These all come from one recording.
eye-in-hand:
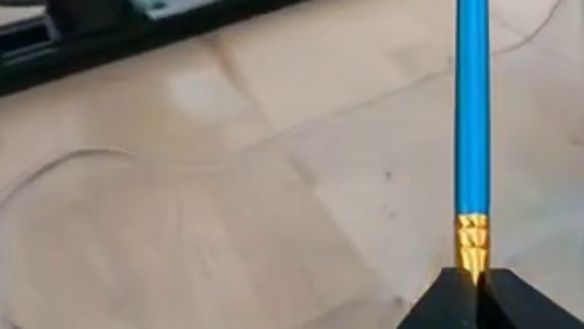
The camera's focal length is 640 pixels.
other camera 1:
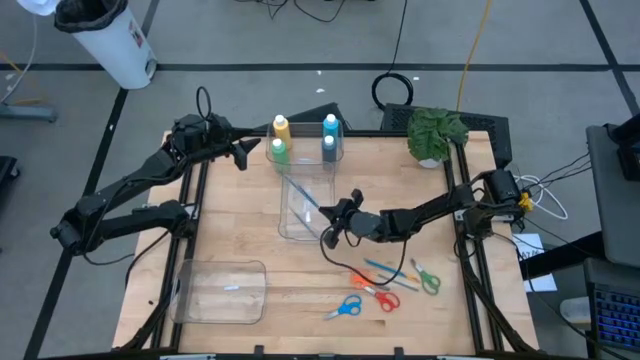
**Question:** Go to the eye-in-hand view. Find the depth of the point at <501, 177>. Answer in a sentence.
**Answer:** I'd estimate 0.312 m.

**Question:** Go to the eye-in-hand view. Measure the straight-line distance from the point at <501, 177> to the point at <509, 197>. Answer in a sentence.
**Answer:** It's about 0.015 m.

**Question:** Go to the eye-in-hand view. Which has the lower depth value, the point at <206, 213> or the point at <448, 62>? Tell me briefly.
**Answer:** The point at <206, 213>, I think.

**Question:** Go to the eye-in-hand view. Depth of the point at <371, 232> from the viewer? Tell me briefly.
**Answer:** Looks like 0.301 m.

